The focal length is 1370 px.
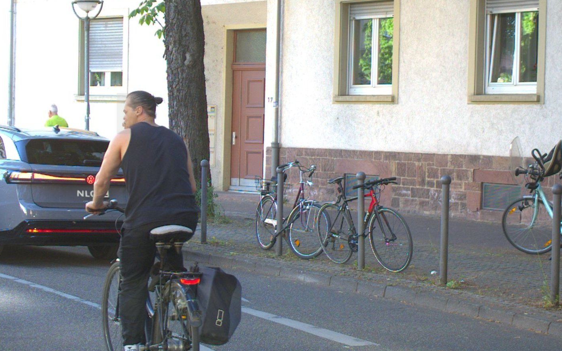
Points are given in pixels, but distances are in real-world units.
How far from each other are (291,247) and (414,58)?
6.52 m

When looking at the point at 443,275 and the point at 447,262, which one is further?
the point at 447,262

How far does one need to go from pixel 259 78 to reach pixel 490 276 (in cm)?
1194

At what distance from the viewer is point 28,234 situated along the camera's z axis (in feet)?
47.6

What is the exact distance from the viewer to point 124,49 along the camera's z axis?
26899 millimetres

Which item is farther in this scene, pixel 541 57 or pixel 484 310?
pixel 541 57

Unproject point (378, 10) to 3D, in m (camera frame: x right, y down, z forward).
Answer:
(1.59, -2.67, 22.33)

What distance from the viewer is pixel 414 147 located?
2150 cm

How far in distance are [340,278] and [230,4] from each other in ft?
38.2

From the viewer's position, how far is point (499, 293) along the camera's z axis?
41.6ft

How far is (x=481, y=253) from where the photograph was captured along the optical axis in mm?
15959

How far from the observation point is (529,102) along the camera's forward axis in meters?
19.6

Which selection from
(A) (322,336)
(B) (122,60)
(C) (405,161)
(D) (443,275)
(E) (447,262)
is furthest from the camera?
(B) (122,60)

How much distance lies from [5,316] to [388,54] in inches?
488

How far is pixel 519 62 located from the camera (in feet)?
67.6

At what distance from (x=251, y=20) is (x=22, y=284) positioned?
1275cm

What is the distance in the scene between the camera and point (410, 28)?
21.5 m

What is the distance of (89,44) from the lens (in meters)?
27.3

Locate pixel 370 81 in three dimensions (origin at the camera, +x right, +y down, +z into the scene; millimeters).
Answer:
(1493, -1558, 22898)

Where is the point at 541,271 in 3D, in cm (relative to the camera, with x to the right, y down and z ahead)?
(268, 98, 1416)

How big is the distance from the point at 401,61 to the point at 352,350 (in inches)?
666

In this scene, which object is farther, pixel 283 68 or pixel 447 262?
pixel 283 68

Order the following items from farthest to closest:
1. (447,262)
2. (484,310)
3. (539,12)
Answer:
(539,12) → (447,262) → (484,310)
